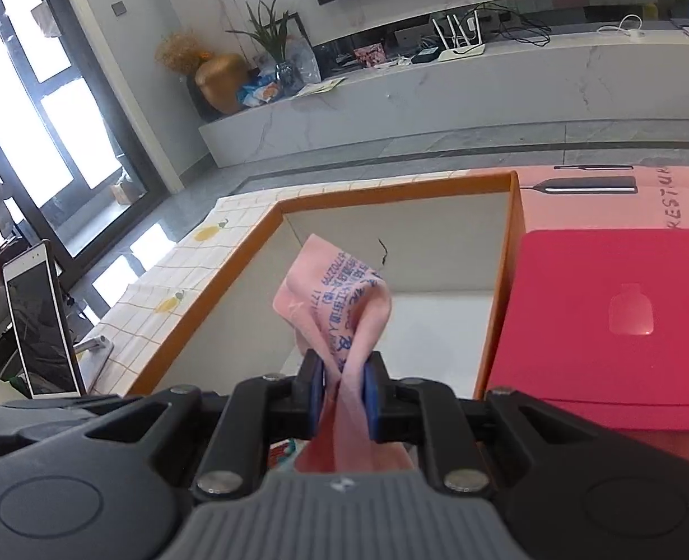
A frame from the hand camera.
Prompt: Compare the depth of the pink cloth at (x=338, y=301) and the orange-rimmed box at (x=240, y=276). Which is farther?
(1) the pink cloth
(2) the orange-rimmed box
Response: (2) the orange-rimmed box

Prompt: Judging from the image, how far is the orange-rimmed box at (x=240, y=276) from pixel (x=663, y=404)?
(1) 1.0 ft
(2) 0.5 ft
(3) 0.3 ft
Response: (1) 1.0 ft

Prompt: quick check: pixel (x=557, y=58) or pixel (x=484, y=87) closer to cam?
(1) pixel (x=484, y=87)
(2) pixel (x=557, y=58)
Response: (2) pixel (x=557, y=58)

